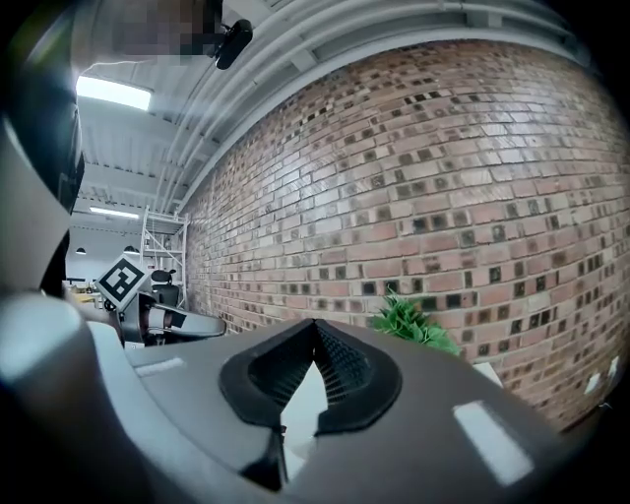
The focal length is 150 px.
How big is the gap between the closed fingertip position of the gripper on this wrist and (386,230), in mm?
431

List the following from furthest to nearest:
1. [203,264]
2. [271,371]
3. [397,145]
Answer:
1. [203,264]
2. [397,145]
3. [271,371]

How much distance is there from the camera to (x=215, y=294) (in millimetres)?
1064

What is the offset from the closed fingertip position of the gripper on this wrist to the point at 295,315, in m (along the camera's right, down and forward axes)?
(-0.082, 0.251, 0.510)

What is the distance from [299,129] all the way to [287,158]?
0.646 feet

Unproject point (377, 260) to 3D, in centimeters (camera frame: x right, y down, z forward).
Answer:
(20.1, 4.5, 46.2)

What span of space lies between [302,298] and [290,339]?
1.810 feet

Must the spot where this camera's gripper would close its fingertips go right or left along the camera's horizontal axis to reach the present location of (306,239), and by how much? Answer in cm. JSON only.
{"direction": "left", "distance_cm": 3.2}

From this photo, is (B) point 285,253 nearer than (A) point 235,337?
No

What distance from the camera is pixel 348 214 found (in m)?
0.53

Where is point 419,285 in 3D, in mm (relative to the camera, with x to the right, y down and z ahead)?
(311, 118, 385)

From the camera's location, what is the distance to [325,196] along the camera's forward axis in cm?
58.4

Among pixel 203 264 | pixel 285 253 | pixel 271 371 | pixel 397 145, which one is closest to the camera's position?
pixel 271 371

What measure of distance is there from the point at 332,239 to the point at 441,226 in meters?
0.37

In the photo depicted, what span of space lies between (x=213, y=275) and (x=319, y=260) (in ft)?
3.44

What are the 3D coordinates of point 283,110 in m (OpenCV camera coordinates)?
(-0.235, -0.967, 0.822)

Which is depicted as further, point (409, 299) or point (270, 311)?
point (270, 311)

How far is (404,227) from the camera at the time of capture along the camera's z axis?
0.42 meters

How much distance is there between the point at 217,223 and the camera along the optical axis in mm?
1125

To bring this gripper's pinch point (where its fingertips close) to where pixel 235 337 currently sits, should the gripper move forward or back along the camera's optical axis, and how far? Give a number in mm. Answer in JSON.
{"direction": "back", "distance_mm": 34}

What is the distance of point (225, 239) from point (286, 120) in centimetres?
93.0

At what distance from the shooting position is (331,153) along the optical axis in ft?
1.92

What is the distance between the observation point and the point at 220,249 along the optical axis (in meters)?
1.05

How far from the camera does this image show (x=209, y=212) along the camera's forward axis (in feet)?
4.18

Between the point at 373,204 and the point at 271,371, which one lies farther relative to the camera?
the point at 373,204

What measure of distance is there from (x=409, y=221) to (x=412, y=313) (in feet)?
0.88

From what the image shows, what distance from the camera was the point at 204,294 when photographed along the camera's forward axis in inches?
47.50
